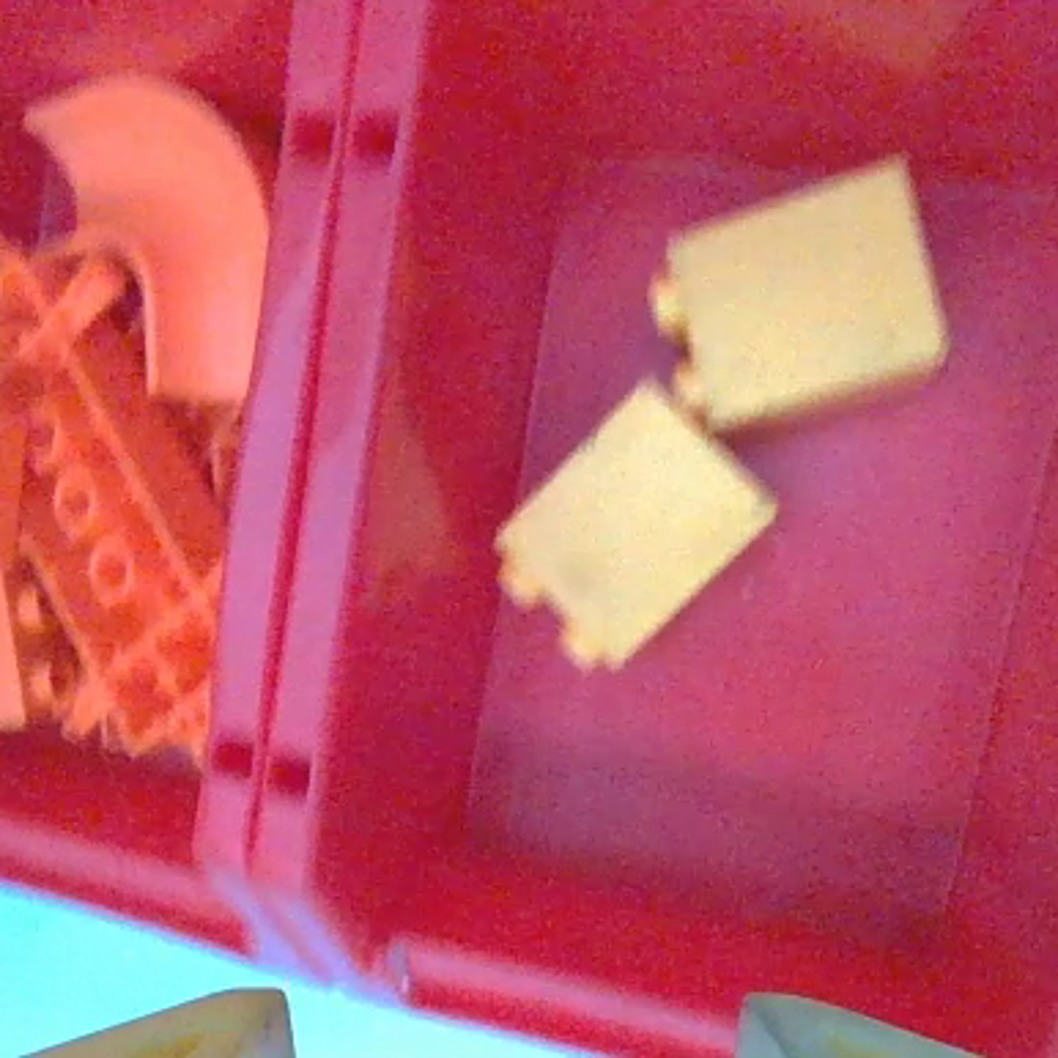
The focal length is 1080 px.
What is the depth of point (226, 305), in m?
0.20
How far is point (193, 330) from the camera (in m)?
0.20
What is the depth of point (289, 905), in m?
0.16
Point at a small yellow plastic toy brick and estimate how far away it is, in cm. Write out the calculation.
Pixel: (648, 508)
Endpoints: (551, 608), (714, 445)
Span in pixels = sqrt((714 - 551)^2 + (608 - 445)^2) = 231 px
Real span ≈ 3.8 cm
Distance from the camera = focal length * real span / span in pixels = 1080 * 3.8 / 231 = 17.8 cm
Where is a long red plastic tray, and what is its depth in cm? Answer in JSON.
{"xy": [892, 782], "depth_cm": 20.4}
